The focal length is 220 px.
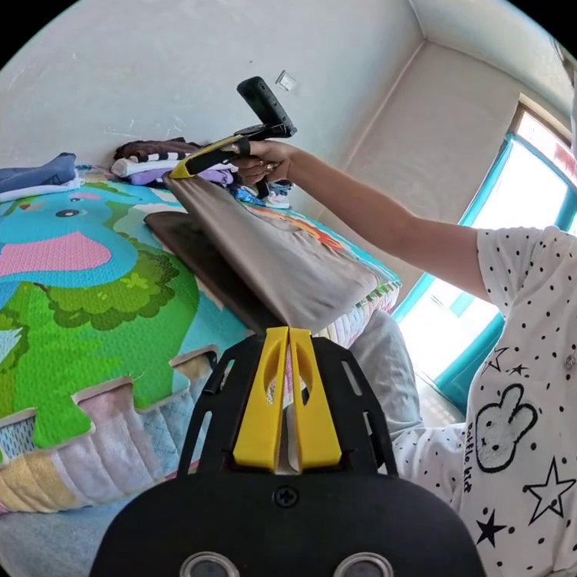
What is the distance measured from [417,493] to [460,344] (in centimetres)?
270.7

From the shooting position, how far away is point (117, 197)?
1.552 ft

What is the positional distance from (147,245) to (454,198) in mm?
2374

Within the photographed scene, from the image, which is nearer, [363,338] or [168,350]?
[168,350]

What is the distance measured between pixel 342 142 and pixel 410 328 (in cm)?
213.0

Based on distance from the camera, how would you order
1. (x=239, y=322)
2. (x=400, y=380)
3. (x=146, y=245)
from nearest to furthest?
(x=239, y=322), (x=146, y=245), (x=400, y=380)

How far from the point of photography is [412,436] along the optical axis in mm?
348

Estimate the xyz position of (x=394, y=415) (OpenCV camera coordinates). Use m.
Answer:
(0.286, 0.328, 0.465)

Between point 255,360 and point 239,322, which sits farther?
point 239,322

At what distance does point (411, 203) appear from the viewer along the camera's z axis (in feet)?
6.128

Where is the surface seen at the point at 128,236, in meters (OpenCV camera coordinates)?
(-0.281, -0.103, 0.320)

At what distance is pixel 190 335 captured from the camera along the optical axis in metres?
0.212

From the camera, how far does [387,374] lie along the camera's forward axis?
0.546 m

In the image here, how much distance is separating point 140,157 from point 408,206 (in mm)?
2148

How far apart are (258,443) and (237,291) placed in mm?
254

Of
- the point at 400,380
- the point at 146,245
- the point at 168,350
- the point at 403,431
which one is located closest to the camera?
the point at 168,350

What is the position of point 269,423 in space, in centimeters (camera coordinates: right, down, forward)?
(-0.7, 4.6, 6.4)

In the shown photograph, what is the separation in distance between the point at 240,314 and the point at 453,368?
2628mm

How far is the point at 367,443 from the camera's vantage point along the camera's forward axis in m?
0.055

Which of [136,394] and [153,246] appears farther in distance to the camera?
[153,246]

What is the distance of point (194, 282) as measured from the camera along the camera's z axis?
0.289 metres

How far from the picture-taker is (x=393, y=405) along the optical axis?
48.5cm

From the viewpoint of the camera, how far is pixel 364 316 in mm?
568
